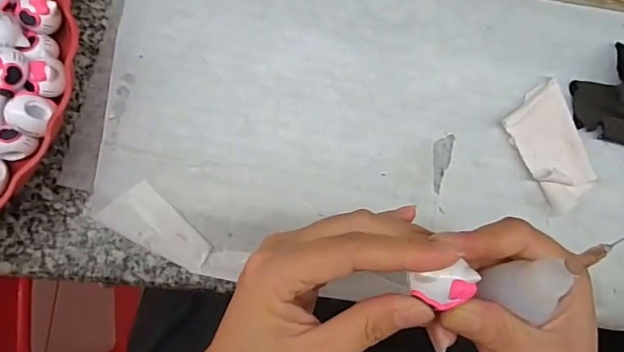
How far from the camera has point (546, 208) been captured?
311 mm

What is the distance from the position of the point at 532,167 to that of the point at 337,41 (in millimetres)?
157

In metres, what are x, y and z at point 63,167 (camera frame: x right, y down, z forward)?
(-0.152, -0.006, 0.295)

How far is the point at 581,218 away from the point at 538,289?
170mm

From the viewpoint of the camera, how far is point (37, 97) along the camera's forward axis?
26.5 cm

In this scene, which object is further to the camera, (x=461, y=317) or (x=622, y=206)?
(x=622, y=206)

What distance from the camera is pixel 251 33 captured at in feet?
1.013

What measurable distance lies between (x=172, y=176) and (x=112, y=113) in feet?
0.178

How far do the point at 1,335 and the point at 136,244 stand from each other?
38.4cm

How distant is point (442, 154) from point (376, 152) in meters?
0.046

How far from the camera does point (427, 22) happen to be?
31.7cm

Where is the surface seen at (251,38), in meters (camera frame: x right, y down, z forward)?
(-0.040, -0.092, 0.308)

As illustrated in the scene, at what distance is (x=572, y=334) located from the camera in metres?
0.199

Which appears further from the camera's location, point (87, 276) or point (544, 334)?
point (87, 276)

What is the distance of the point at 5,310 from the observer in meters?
0.564

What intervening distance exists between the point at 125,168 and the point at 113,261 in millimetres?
56

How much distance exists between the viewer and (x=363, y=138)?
12.03 inches

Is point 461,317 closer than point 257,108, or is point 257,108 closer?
point 461,317

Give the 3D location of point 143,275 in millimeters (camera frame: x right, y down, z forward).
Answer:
(-102, 60, 291)

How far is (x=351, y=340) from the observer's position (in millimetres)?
187

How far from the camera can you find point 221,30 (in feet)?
1.012
